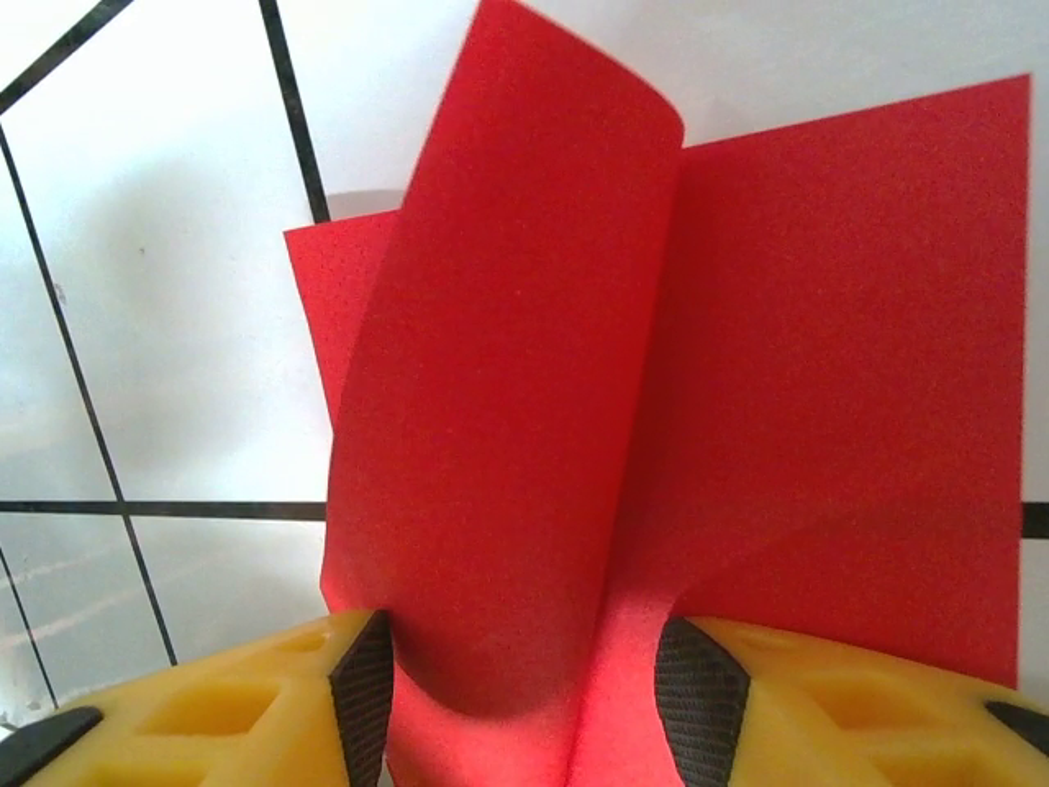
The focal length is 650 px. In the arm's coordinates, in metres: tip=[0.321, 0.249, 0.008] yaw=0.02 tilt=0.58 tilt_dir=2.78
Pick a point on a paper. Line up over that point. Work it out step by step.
Paper: at (787, 363)
Spot straight below the gripper: (538, 639)
Offset right in the image ≈ 0.031 m
Offset up in the image ≈ 0.042 m
Image right, in the arm's axes = (cos(yaw), sin(yaw)) = (cos(0.02), sin(0.02)) = (1.000, 0.020)
Image up, in the arm's axes = (-sin(yaw), cos(yaw)) = (-0.020, 1.000)
Move = offset right × image right + offset up × image up = 0.031 × (1.000, 0.020) + 0.042 × (-0.020, 1.000) = (0.030, 0.043) m
New position = tip + move = (0.321, 0.249) + (0.030, 0.043) = (0.351, 0.292) m
Distance to move = √(0.030² + 0.043²) = 0.052 m
Lined up before the move (within 0.02 m)? 0.052 ≥ 0.02, so no
